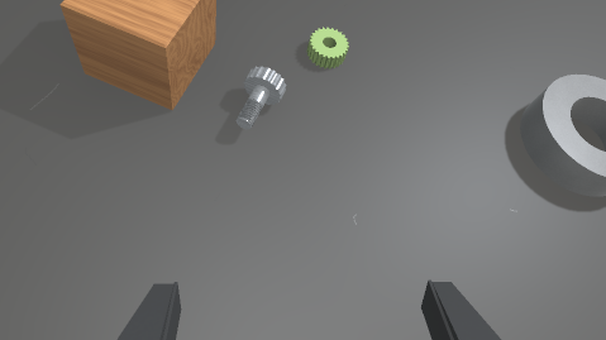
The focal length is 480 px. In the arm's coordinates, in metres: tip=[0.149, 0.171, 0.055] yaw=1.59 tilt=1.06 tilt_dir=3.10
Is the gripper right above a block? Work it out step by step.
Block: at (143, 22)
Going straight down, the gripper lands at: (270, 333)
Error right in the picture ≈ -0.056 m
Error up in the picture ≈ 0.109 m
Picture right, in the arm's axes = (cos(yaw), sin(yaw)) = (cos(1.59), sin(1.59)) = (-0.019, 1.000)
Picture up, in the arm's axes = (-sin(yaw), cos(yaw)) = (-1.000, -0.019)
Move = error right × picture right + error up × picture up = -0.056 × (-0.019, 1.000) + 0.109 × (-1.000, -0.019) = (-0.108, -0.058) m
New position = tip + move = (0.149, 0.171) + (-0.108, -0.058) = (0.041, 0.113) m
Length of the move = √((-0.108)² + (-0.058)²) = 0.123 m
Lined up (within 0.02 m)? 0.123 ≥ 0.02, so no
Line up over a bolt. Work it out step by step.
Bolt: at (261, 92)
Going straight down, the gripper lands at: (270, 333)
Error right in the picture ≈ -0.006 m
Error up in the picture ≈ 0.102 m
Picture right, in the arm's axes = (cos(yaw), sin(yaw)) = (cos(1.59), sin(1.59)) = (-0.019, 1.000)
Picture up, in the arm's axes = (-sin(yaw), cos(yaw)) = (-1.000, -0.019)
Move = error right × picture right + error up × picture up = -0.006 × (-0.019, 1.000) + 0.102 × (-1.000, -0.019) = (-0.102, -0.008) m
New position = tip + move = (0.149, 0.171) + (-0.102, -0.008) = (0.047, 0.163) m
Length of the move = √((-0.102)² + (-0.008)²) = 0.102 m
Already lined up (within 0.02 m)? 0.102 ≥ 0.02, so no
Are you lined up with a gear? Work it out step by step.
Gear: at (328, 48)
Going straight down, the gripper lands at: (270, 333)
Error right in the picture ≈ 0.029 m
Error up in the picture ≈ 0.136 m
Picture right, in the arm's axes = (cos(yaw), sin(yaw)) = (cos(1.59), sin(1.59)) = (-0.019, 1.000)
Picture up, in the arm's axes = (-sin(yaw), cos(yaw)) = (-1.000, -0.019)
Move = error right × picture right + error up × picture up = 0.029 × (-0.019, 1.000) + 0.136 × (-1.000, -0.019) = (-0.137, 0.026) m
New position = tip + move = (0.149, 0.171) + (-0.137, 0.026) = (0.012, 0.197) m
Length of the move = √((-0.137)² + 0.026²) = 0.139 m
Lined up (within 0.02 m)? 0.139 ≥ 0.02, so no
